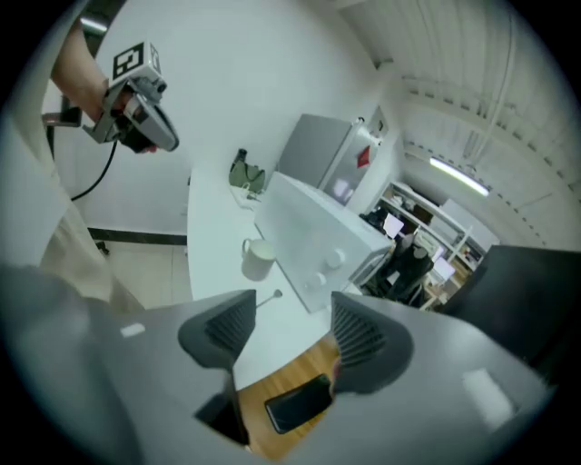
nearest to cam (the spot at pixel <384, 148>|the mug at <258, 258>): The mug at <258, 258>
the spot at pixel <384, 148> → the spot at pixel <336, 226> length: 206.1cm
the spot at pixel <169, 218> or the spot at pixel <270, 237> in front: The spot at pixel <270, 237>
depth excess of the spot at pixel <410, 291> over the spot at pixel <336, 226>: 94.1cm
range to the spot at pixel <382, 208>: 193.6cm
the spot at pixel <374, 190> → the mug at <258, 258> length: 293.7cm
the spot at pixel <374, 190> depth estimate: 251.7cm
